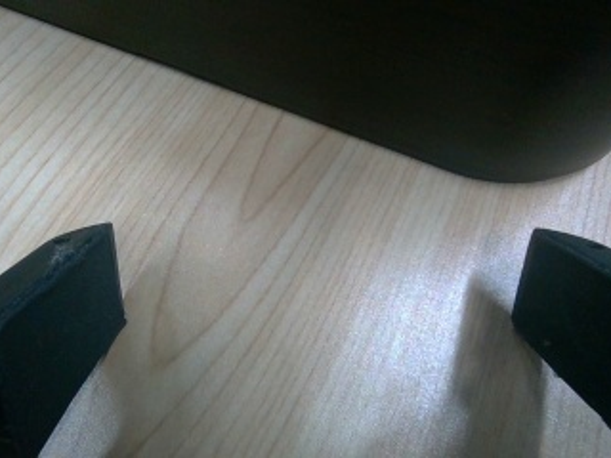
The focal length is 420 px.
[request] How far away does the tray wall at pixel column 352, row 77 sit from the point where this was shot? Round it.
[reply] 10 centimeters or so.
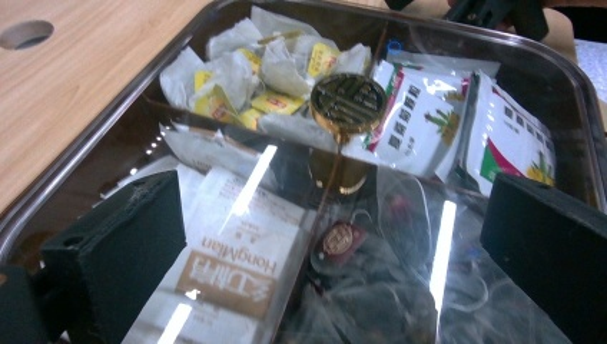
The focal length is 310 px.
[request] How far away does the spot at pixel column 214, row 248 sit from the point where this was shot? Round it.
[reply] 15 centimeters or so.
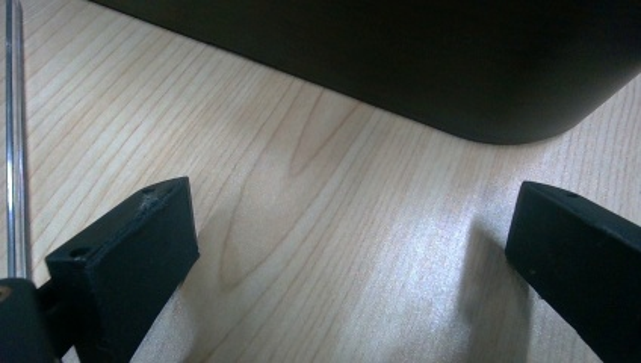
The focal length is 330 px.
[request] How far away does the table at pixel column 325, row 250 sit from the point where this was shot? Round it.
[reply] 10 centimeters or so.
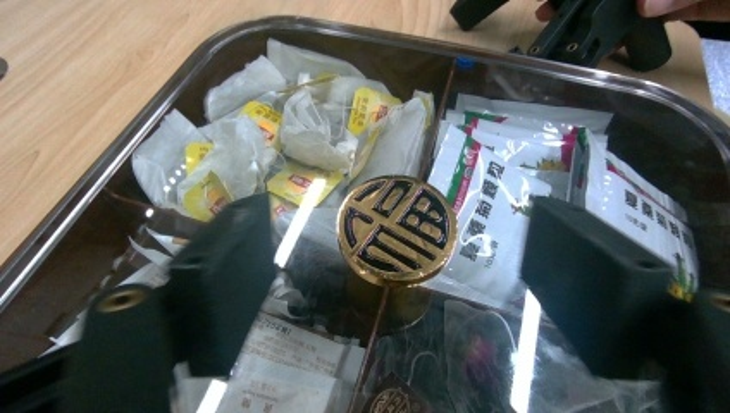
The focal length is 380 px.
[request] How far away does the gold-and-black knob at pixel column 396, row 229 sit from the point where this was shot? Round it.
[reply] 10 centimeters or so.
